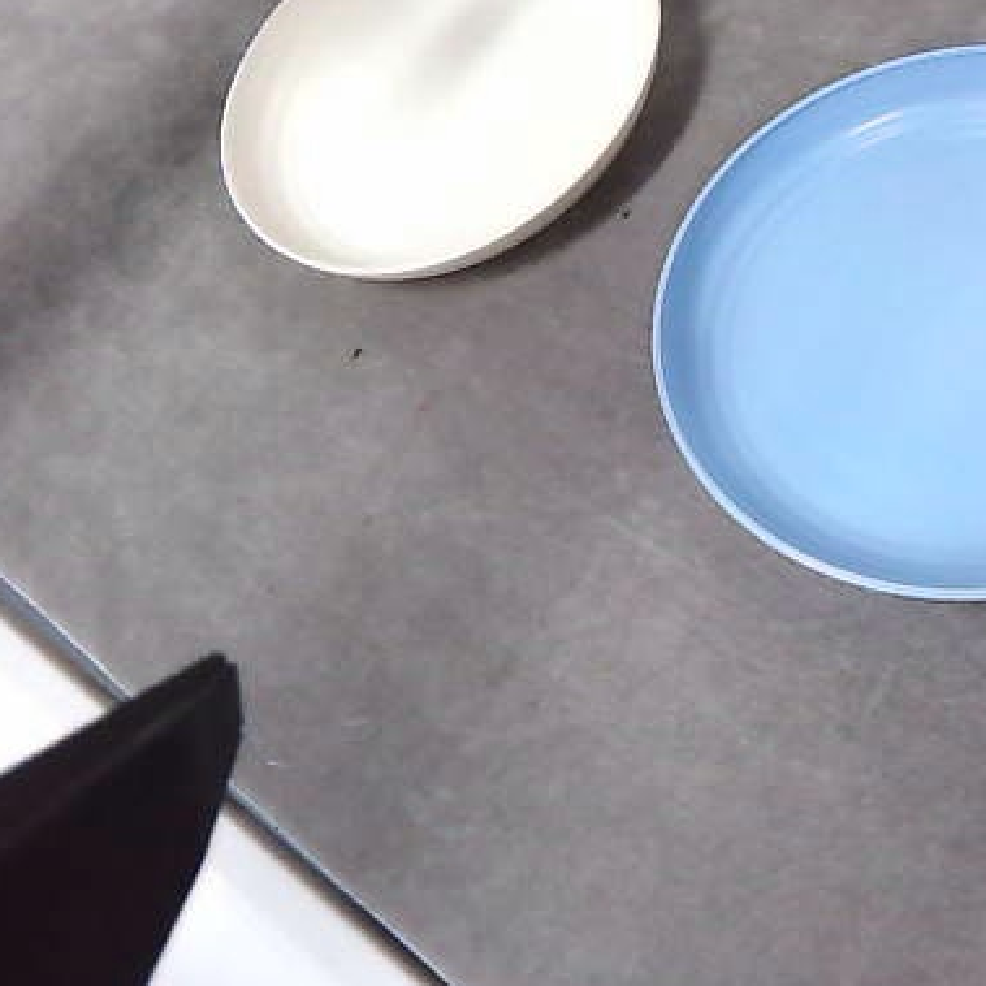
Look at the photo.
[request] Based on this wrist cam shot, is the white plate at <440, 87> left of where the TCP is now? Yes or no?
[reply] yes
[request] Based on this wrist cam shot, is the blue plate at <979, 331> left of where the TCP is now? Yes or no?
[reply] no
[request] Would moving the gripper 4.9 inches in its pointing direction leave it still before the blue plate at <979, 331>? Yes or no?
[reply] yes
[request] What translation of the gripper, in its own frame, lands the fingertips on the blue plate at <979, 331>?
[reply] right 4.5 inches / down 1.8 inches / forward 10.5 inches
